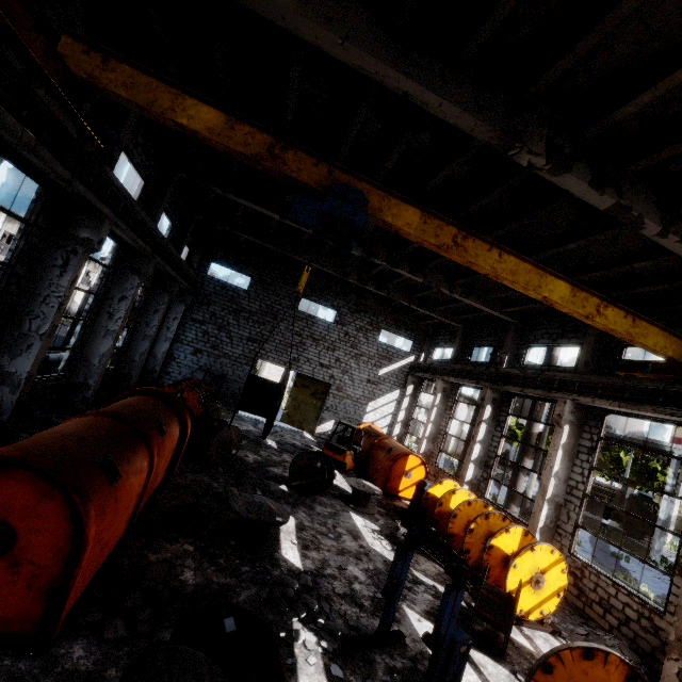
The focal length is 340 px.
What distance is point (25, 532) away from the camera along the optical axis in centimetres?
435

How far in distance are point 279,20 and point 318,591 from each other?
36.8 feet

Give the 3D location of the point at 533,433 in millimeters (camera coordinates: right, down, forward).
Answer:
(9096, 4359, 16125)

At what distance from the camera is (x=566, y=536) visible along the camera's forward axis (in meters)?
12.0

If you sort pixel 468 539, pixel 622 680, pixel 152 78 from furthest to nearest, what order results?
pixel 468 539 → pixel 152 78 → pixel 622 680

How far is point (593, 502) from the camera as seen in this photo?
106 feet

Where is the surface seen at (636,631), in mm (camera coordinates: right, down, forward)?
(8123, 7977, 9367)

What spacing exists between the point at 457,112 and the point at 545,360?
45.3 feet

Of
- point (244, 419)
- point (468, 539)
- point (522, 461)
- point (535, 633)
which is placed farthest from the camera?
point (244, 419)

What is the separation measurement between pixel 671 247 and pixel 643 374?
4.14 m

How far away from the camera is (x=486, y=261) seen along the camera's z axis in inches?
328

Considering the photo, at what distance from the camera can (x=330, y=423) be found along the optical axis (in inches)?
960

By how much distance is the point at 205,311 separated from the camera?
22484mm

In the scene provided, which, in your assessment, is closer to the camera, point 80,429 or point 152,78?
point 80,429

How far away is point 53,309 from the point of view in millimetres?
8734

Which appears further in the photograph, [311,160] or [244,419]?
[244,419]

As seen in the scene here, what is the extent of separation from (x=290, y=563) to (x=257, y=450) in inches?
338

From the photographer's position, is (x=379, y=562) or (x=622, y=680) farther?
(x=379, y=562)

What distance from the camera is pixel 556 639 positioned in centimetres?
872

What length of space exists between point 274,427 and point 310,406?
3.35 meters

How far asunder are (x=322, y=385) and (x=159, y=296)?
12.2 metres

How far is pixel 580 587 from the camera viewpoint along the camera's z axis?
1102 cm

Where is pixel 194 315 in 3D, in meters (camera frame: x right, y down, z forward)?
(-9.59, -1.64, 22.31)
